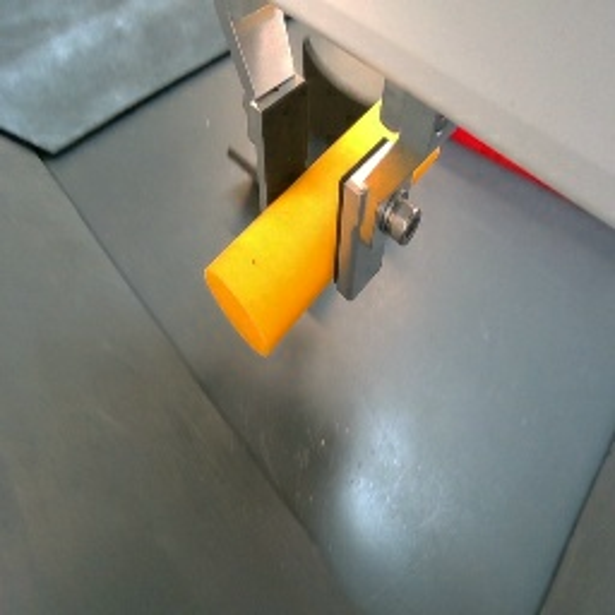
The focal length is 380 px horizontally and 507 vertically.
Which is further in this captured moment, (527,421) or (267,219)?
(527,421)

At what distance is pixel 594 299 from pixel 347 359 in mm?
200

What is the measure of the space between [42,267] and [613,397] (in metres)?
0.40

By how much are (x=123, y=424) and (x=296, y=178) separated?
13.3cm

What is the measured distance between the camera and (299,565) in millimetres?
193

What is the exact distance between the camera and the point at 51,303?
0.24m

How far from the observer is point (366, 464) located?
23.9 cm

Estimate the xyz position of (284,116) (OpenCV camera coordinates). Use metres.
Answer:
(-0.006, -0.054, 0.140)

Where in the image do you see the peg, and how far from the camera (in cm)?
(279,258), 13.3 cm

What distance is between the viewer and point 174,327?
0.964 ft

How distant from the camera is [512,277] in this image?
304 mm

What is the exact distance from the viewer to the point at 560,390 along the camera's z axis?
0.26m

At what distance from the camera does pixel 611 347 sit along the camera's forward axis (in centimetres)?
27.1

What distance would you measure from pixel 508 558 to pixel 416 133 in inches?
7.77

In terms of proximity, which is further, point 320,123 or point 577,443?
point 320,123

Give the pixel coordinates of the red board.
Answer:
(493, 157)

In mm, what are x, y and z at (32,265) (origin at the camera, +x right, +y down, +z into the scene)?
(-184, -22, 255)

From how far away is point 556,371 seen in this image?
0.866 ft
